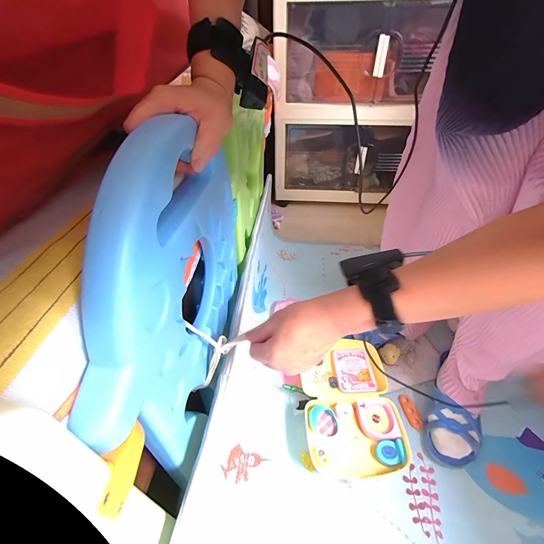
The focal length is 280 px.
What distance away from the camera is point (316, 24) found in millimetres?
911

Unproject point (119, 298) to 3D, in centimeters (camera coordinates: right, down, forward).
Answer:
(-9.9, 1.7, 18.0)

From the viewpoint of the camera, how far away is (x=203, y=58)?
282 millimetres

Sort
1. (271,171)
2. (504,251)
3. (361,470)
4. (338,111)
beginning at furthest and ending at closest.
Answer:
(271,171) → (338,111) → (361,470) → (504,251)

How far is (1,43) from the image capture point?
175 mm

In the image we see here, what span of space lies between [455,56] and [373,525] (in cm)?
77.9

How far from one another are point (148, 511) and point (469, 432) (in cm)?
61.4

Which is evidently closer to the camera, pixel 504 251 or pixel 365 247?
pixel 504 251

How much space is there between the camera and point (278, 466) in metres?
0.550

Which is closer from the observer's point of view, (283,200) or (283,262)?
(283,262)

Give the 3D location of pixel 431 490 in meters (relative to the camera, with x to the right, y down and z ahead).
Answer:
(0.301, 0.414, 0.522)

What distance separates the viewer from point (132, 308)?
7.40 inches

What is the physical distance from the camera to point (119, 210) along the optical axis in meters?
0.184

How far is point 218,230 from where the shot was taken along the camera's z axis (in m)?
0.403

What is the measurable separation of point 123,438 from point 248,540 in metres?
0.430

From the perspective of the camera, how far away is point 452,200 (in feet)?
1.784

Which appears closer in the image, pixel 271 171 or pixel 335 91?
pixel 335 91

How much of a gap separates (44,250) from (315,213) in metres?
1.153

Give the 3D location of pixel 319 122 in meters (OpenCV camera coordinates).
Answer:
(0.188, -0.594, 1.095)

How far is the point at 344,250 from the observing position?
1.026 meters

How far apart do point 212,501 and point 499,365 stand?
58.4cm

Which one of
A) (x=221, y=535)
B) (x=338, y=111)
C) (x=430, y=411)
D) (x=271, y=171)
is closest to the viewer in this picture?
(x=221, y=535)

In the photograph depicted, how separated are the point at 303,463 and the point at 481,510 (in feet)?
1.063
